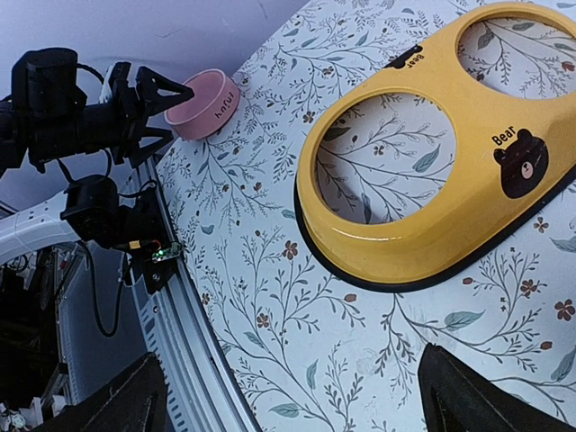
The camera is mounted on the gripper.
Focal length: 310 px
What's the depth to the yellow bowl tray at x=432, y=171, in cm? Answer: approx. 25 cm
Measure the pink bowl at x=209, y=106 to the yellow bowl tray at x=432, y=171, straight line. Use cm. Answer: approx. 32 cm
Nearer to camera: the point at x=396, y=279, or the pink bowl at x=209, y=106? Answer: the point at x=396, y=279
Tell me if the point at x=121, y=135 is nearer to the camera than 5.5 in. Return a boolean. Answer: false
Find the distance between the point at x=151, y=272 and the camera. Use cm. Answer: approx. 42 cm
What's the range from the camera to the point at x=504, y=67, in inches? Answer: approx. 9 in
